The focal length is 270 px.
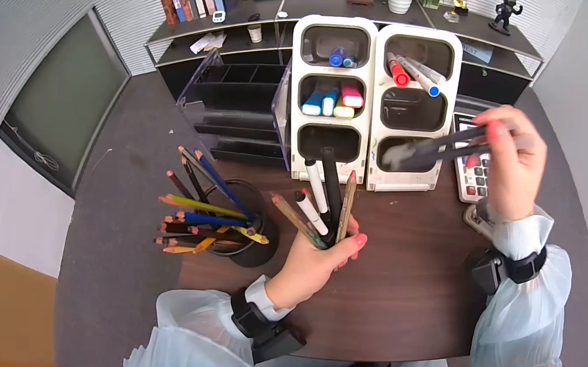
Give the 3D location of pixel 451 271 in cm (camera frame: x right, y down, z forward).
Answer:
(21.9, 12.6, 31.2)

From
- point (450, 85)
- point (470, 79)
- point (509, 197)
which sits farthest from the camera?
point (470, 79)

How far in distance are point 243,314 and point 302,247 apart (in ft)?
0.340

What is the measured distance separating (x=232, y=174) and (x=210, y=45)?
1093 mm

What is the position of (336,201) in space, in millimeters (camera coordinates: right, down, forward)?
(43, 18, 269)

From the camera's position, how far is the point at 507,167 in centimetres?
15.6

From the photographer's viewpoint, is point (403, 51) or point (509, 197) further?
point (403, 51)

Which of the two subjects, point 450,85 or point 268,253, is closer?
point 450,85

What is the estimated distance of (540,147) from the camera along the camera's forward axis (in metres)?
0.146

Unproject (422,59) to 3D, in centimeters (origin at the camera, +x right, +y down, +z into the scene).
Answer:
(18.8, -19.2, 33.5)

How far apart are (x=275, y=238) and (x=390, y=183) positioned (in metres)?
0.180

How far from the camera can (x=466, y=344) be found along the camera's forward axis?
0.849 feet

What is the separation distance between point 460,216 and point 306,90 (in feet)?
1.041

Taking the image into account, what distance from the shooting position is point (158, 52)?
4.305 ft

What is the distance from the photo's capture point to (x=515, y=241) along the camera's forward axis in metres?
0.186

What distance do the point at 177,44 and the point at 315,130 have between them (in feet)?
4.487

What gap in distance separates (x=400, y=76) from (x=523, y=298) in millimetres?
282

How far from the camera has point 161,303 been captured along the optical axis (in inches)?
11.25

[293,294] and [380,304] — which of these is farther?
[380,304]

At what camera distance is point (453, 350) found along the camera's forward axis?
25.9 centimetres

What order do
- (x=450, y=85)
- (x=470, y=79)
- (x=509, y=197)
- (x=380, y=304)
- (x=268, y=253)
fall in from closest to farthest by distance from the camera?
(x=509, y=197) < (x=450, y=85) < (x=380, y=304) < (x=268, y=253) < (x=470, y=79)

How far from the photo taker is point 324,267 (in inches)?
10.71

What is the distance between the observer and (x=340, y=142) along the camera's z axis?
0.395 meters
